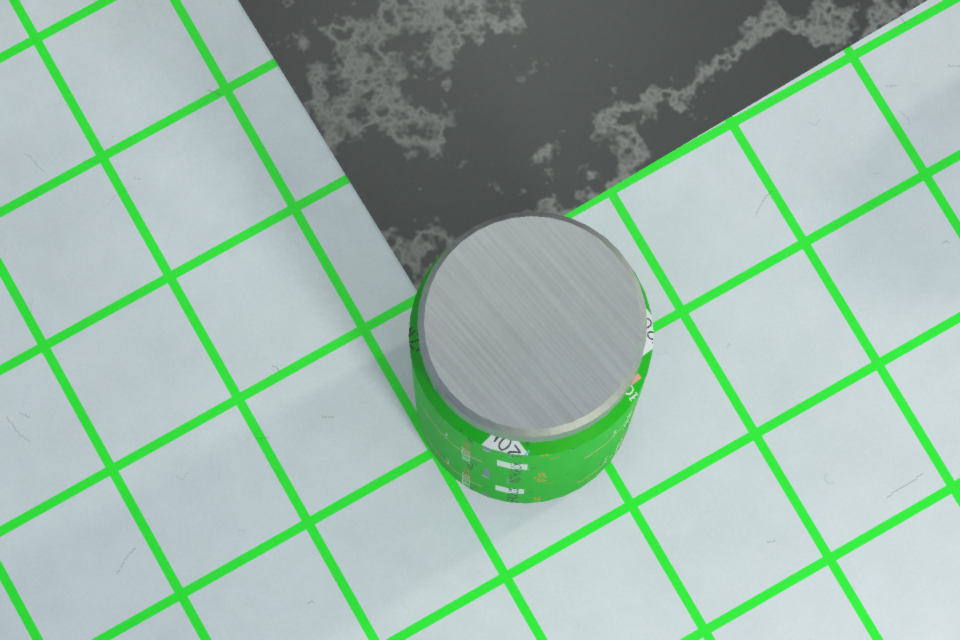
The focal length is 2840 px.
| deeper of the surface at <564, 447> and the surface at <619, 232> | The surface at <619, 232> |
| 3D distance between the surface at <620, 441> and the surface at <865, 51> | 7 inches |
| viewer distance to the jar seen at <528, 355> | 34 inches |
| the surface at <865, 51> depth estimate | 40 inches |
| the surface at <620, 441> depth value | 38 inches |
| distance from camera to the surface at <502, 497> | 38 inches |
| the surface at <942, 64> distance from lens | 40 inches |
